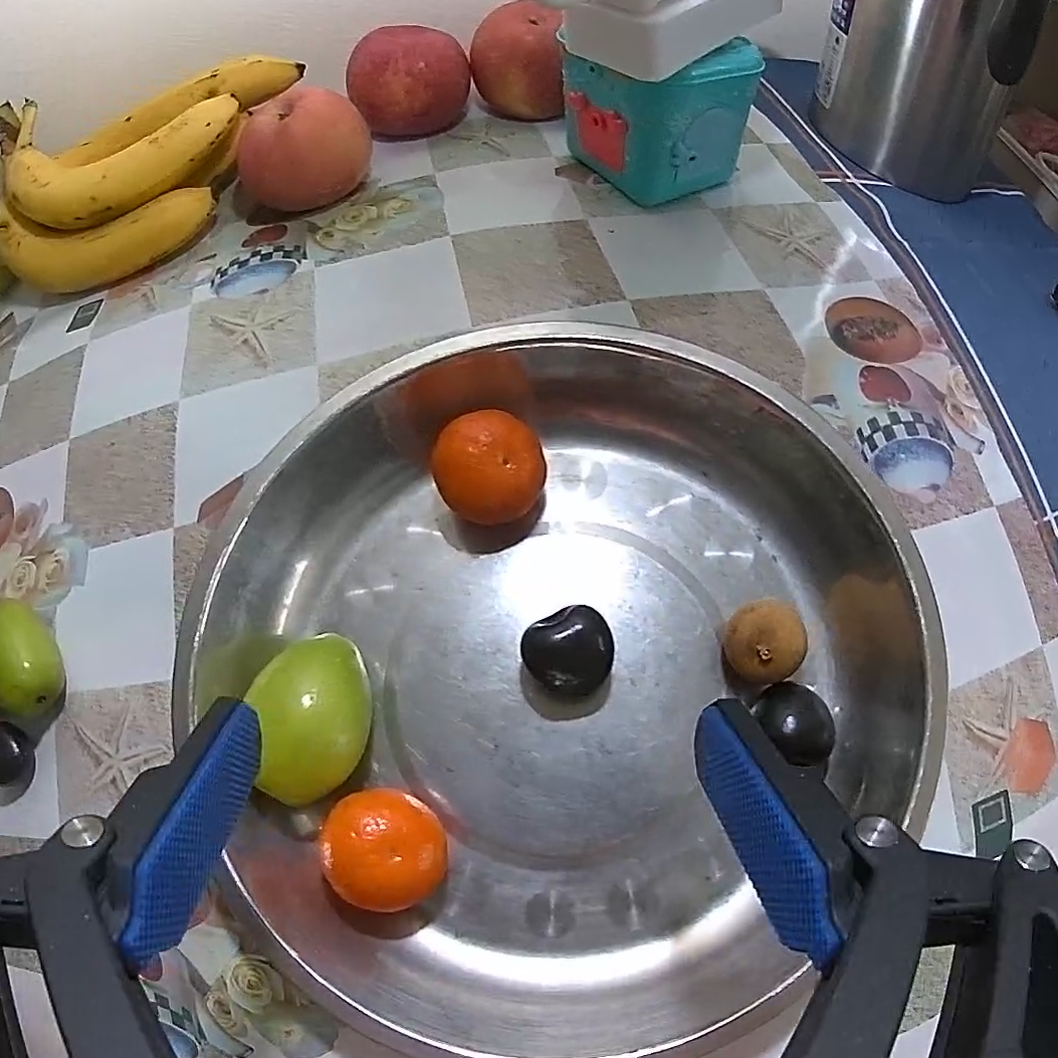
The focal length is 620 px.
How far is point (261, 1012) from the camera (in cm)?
15.3
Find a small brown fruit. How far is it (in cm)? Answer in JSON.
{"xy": [764, 644], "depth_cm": 16.3}
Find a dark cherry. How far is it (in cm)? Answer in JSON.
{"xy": [568, 648], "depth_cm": 17.0}
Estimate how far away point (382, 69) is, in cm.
26.2
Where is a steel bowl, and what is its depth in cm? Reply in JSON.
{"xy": [596, 929], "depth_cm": 15.6}
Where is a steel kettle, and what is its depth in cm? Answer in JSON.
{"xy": [908, 95], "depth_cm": 21.8}
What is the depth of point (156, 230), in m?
0.269
